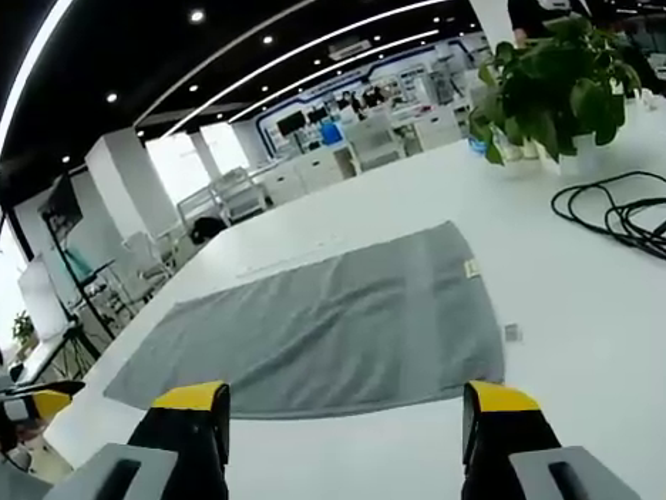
1. In this picture, how far from the camera is point (x=373, y=40), in meters?
5.29 m
2. What's the depth to point (x=376, y=47), in meters?
5.36 m
3. Could you estimate how far point (x=289, y=346) is from the camera, in meters?
0.38 m
4. closer one? point (x=310, y=53) / point (x=97, y=259)
point (x=97, y=259)
